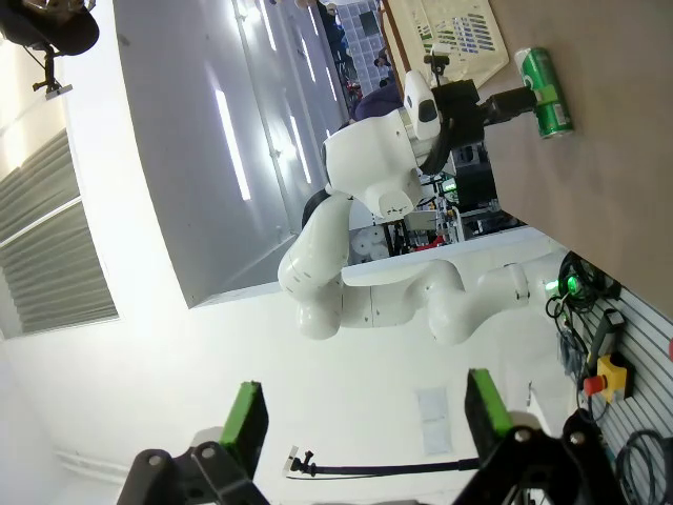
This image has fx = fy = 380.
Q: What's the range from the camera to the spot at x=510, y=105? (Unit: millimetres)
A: ~427 mm
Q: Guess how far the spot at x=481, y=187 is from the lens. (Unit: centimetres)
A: ~272.1 cm
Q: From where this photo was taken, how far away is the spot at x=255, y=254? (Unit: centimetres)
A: ~312.7 cm
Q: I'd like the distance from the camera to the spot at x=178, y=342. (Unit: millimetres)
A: ~2252 mm
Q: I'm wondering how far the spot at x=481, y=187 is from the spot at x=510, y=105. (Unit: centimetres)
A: ~250.6 cm
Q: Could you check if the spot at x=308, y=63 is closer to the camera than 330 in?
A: yes
